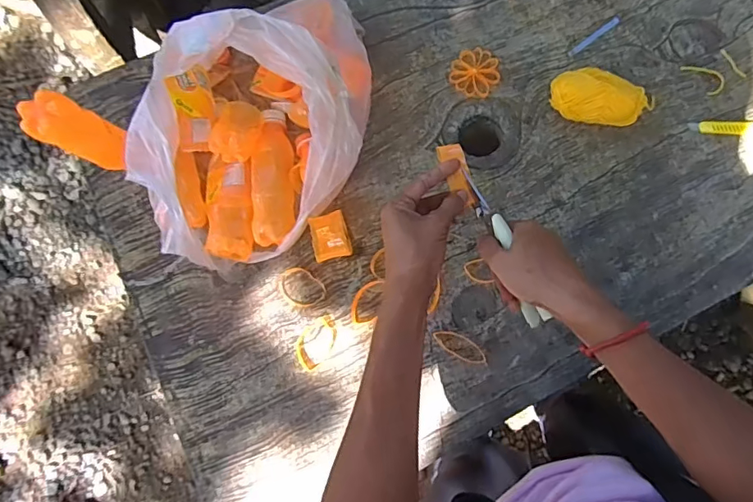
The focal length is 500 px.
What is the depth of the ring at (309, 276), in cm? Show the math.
Edge pixels: (278, 290), (327, 290)
Real span ~ 5.8 cm
Span in pixels = 327 - 278 = 49 px
Depth = focal length * real span / span in pixels = 500 * 5.8 / 49 = 59.2 cm
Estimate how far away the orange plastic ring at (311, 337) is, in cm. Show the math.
Edge pixels: (335, 323), (297, 361)
Real span ~ 6.3 cm
Span in pixels = sqrt((335 - 297)**2 + (361 - 323)**2) = 54 px
Depth = focal length * real span / span in pixels = 500 * 6.3 / 54 = 58.3 cm
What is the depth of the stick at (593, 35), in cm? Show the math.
Edge pixels: (569, 55), (620, 18)
Real span ~ 8.5 cm
Span in pixels = sqrt((620 - 569)**2 + (55 - 18)**2) = 63 px
Depth = focal length * real span / span in pixels = 500 * 8.5 / 63 = 67.5 cm
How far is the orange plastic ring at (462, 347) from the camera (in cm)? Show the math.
Edge pixels: (433, 332), (486, 361)
Real span ~ 7.0 cm
Span in pixels = sqrt((486 - 433)**2 + (361 - 332)**2) = 60 px
Depth = focal length * real span / span in pixels = 500 * 7.0 / 60 = 58.3 cm
